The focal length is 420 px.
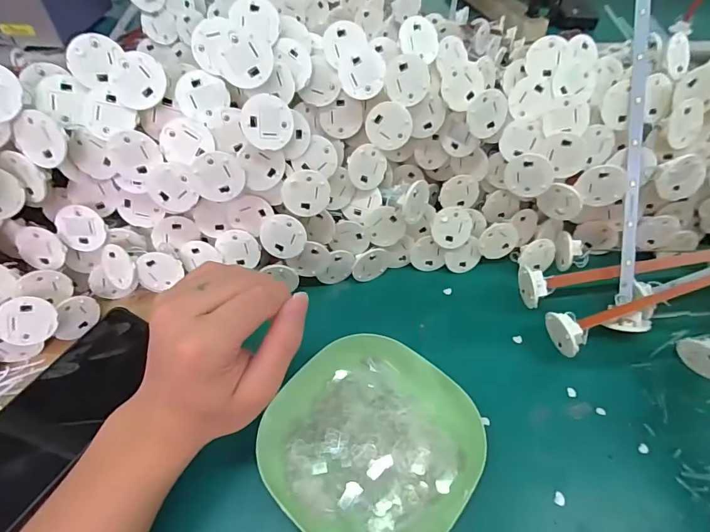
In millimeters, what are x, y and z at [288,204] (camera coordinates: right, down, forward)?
(-54, -50, 343)

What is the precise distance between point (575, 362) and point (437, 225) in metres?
0.167

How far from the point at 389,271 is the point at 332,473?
0.634 ft

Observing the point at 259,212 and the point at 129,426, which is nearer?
the point at 129,426

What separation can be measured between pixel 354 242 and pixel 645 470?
0.288 m

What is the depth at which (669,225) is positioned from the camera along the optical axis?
0.393 m

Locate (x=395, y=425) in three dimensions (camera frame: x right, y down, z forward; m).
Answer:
(0.030, 0.120, 0.317)

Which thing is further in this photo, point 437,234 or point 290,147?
point 437,234

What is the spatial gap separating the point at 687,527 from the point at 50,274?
19.87 inches

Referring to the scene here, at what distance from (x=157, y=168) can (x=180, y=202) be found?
0.096 ft

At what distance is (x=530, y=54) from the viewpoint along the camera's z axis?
0.375 meters

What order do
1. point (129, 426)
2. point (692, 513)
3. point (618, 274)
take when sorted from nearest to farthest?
1. point (129, 426)
2. point (692, 513)
3. point (618, 274)

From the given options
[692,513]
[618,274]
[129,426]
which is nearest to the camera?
[129,426]

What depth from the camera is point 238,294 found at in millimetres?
232

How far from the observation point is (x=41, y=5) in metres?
0.665

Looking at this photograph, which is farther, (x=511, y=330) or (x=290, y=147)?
(x=511, y=330)

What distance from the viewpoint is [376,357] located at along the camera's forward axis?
34.8 cm

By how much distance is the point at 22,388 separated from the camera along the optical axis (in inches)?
12.88

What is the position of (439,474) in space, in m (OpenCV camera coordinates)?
(0.060, 0.146, 0.295)

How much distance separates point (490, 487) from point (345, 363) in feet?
0.455

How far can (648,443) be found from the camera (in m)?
0.321

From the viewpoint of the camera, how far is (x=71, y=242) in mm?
348

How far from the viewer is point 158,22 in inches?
18.45
